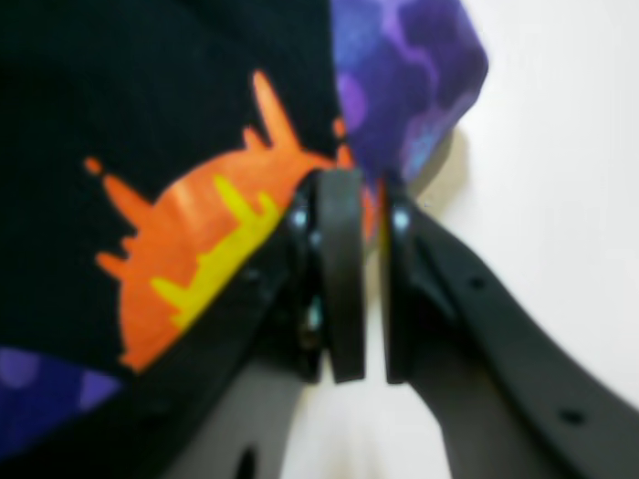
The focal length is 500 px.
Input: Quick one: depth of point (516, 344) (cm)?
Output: 6.6 centimeters
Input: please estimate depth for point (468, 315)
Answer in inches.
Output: 2.8 inches
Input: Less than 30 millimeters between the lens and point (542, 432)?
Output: no
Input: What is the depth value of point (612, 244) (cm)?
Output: 21.6 centimeters
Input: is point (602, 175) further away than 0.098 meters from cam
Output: yes
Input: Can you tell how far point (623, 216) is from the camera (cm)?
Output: 21.8 centimeters
